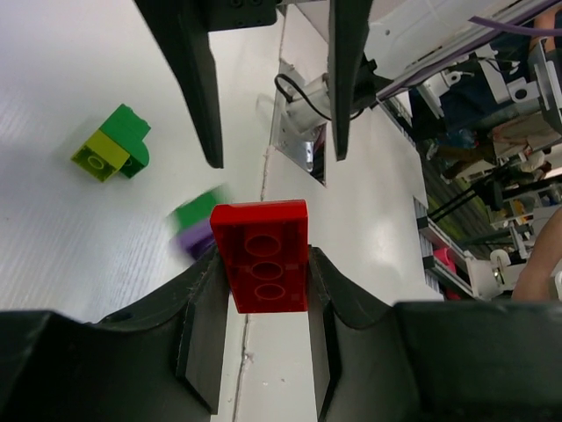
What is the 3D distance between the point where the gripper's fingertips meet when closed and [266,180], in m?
0.319

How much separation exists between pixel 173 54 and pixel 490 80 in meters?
0.863

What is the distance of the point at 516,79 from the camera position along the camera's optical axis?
0.768 m

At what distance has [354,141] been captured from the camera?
0.724 m

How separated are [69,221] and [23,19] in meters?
0.180

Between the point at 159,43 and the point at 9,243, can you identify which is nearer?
the point at 159,43

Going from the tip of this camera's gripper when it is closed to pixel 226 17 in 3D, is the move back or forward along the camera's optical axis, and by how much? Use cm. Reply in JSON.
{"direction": "forward", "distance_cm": 3.1}

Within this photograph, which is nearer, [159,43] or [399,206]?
[159,43]

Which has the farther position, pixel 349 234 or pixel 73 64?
pixel 349 234

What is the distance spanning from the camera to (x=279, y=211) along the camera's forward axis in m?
0.116

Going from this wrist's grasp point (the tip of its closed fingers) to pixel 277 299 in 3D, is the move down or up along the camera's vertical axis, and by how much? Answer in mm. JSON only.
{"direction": "down", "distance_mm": 19}

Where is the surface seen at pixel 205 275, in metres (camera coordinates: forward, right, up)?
(0.106, -0.024, -0.020)

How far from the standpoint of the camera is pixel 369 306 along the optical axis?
0.267 feet

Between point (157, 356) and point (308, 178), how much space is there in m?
0.491

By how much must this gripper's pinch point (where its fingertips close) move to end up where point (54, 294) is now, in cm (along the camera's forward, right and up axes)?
(9.4, -15.8, -4.0)

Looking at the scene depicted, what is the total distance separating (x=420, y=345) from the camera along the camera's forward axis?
3.6 cm

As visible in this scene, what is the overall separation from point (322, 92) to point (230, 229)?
1.435 feet

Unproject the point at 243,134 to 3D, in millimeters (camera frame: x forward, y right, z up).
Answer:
(462, -54, 102)

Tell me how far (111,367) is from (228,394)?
0.310 meters

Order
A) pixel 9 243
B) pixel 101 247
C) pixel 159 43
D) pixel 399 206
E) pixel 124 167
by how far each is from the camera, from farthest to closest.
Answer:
pixel 399 206
pixel 124 167
pixel 101 247
pixel 9 243
pixel 159 43

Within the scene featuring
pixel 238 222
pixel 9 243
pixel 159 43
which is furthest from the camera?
pixel 9 243

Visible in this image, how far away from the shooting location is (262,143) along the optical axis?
488 millimetres

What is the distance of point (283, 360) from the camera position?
38.0 cm

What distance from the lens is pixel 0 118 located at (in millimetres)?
254

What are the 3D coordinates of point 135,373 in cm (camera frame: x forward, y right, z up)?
(5.5, -2.4, -2.6)

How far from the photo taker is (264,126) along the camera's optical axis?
19.83 inches

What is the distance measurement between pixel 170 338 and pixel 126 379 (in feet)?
0.043
